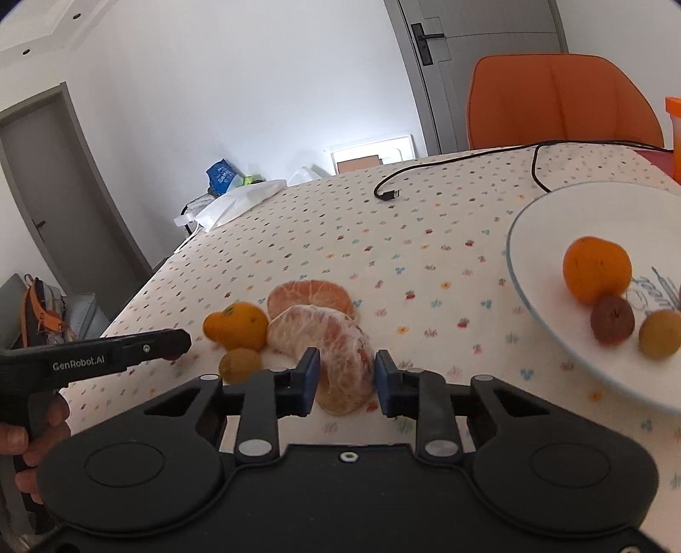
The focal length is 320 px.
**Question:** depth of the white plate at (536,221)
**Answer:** approximately 0.182 m

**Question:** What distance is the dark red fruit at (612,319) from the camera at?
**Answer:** approximately 0.114 m

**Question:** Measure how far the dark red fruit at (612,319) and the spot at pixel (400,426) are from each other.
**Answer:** approximately 0.117 m

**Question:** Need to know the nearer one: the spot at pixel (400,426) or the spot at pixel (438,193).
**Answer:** the spot at pixel (400,426)

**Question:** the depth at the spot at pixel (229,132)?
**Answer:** approximately 1.743 m

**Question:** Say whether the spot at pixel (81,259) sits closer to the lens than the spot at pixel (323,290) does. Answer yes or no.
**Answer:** no

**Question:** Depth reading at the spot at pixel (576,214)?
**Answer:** approximately 0.186 m

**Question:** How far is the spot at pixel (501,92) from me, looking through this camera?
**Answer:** approximately 0.518 m

